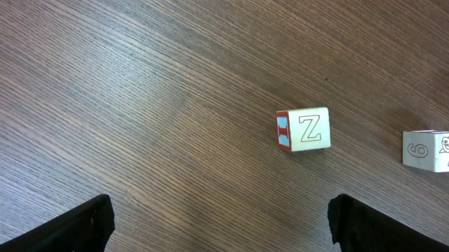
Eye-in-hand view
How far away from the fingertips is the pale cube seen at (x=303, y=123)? approx. 9.6 cm
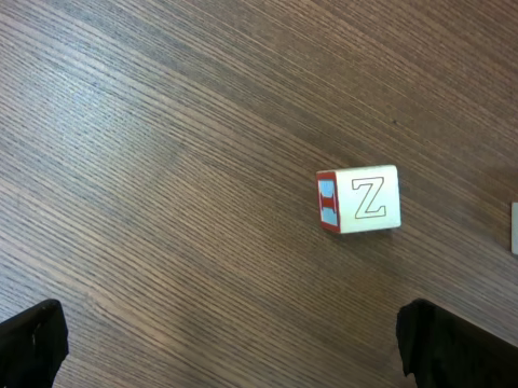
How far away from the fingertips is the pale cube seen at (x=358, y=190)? approx. 9.5 cm
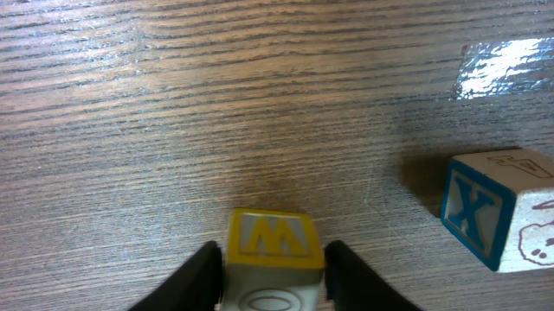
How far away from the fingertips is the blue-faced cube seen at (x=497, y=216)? approx. 7.1 cm
